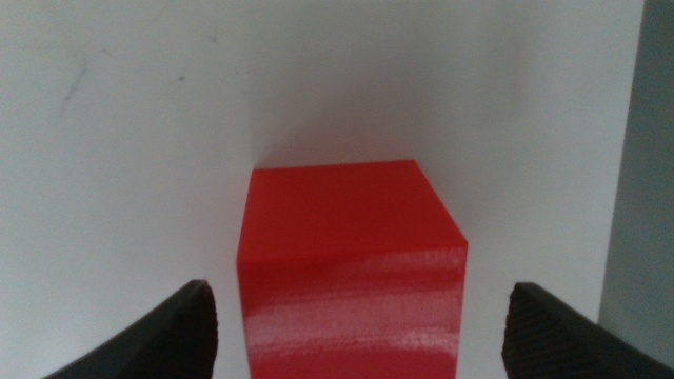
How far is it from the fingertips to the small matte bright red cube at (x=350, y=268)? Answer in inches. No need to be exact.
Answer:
About 1 in.
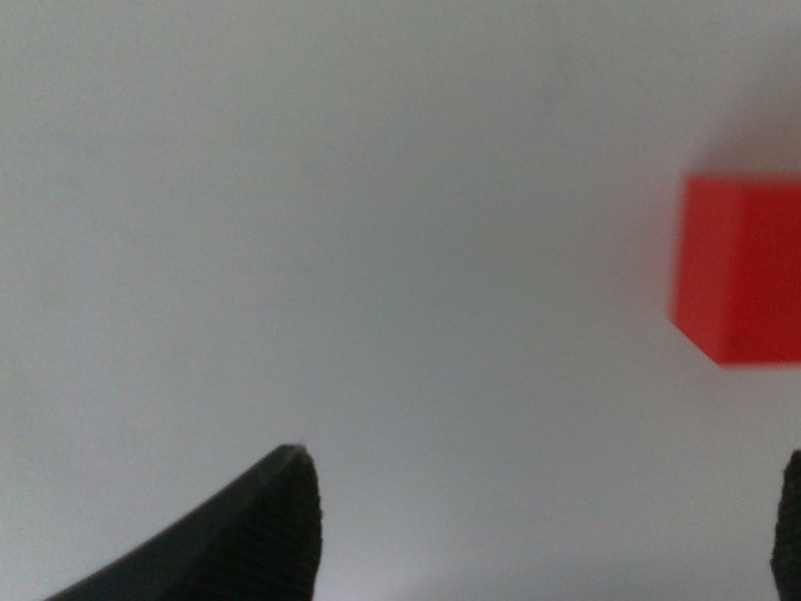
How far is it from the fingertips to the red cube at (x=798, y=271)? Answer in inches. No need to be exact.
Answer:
About 4 in.
